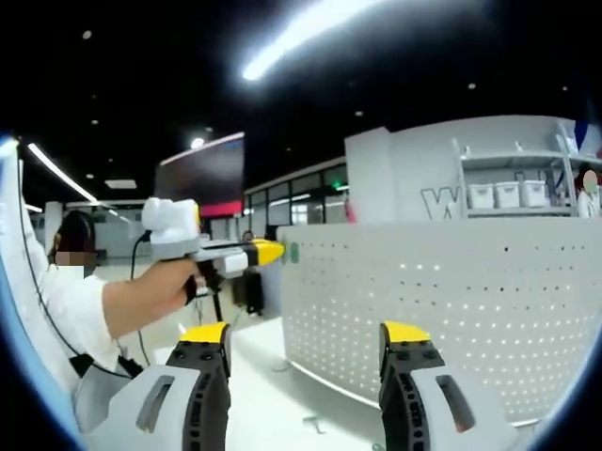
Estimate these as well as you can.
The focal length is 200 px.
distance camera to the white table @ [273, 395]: 0.33 metres
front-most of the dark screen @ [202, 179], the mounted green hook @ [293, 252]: The mounted green hook
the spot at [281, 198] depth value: 4.89 metres
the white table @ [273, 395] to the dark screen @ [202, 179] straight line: 0.81 metres
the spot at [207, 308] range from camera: 2.65 metres
